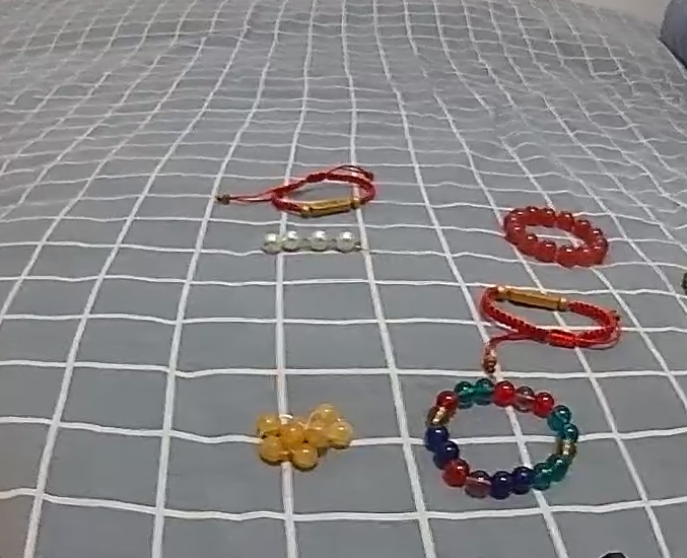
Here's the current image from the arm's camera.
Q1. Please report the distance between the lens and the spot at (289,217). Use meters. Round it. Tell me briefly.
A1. The distance between the lens and the spot at (289,217) is 0.41 m.

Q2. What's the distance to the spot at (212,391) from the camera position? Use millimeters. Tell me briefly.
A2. Seen from the camera, the spot at (212,391) lies at a depth of 264 mm.

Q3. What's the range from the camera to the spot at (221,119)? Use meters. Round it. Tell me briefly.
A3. The distance between the lens and the spot at (221,119) is 0.59 m.

